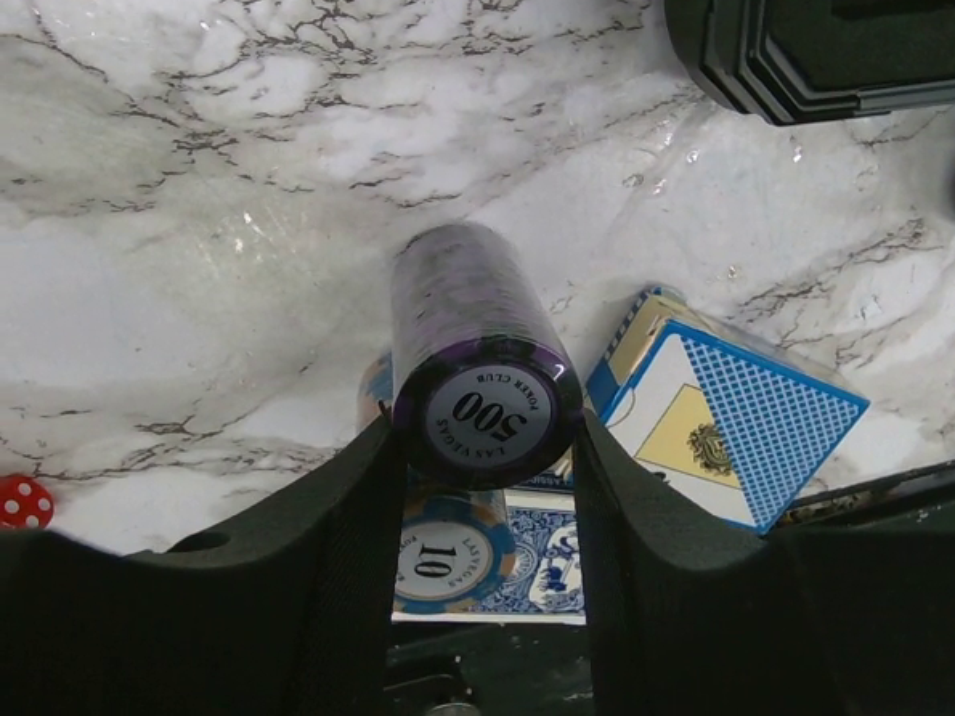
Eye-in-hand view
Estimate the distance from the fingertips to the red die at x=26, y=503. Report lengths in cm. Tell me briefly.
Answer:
It's 15.8 cm.
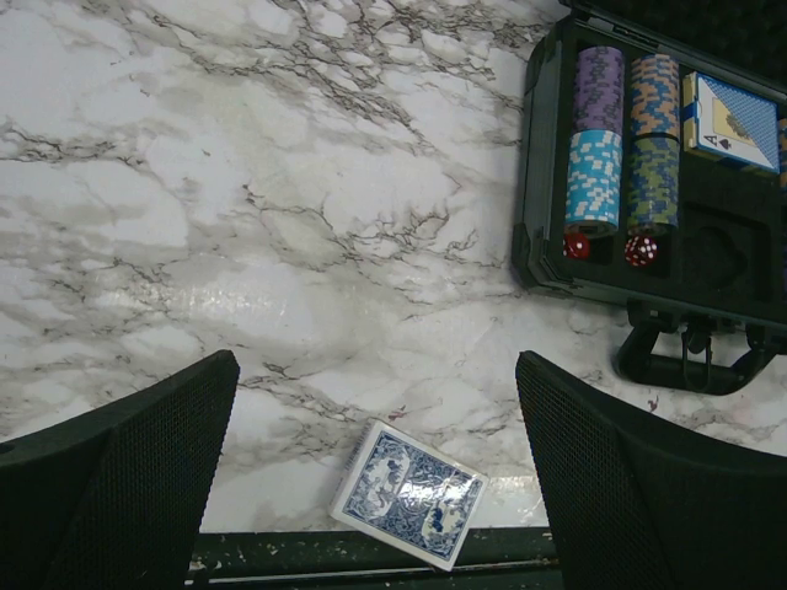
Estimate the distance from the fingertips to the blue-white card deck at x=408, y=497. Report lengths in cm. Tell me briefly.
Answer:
It's 19.2 cm.
